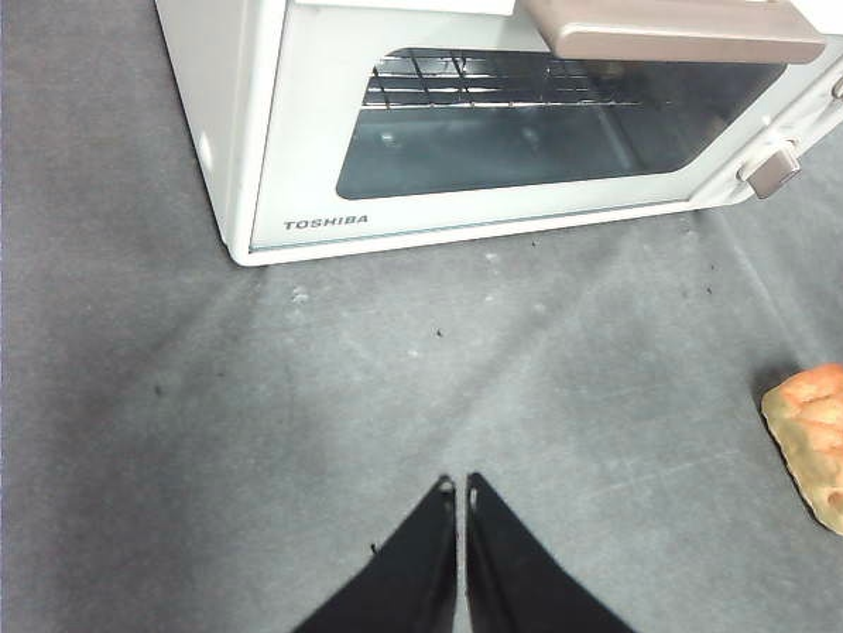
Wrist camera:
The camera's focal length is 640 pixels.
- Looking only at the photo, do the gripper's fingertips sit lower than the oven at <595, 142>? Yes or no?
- Yes.
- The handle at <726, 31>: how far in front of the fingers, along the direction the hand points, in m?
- 0.141 meters in the pointing direction.
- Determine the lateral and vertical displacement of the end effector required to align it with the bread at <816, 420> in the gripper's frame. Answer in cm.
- Go 21.7 centimeters to the right and 11.3 centimeters down.
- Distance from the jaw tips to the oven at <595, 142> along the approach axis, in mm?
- Estimated 362 millimeters.
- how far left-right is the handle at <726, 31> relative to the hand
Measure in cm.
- Looks like 9.5 centimeters to the right.
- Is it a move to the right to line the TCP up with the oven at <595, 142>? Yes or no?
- yes
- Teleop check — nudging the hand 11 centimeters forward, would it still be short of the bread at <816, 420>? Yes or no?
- yes
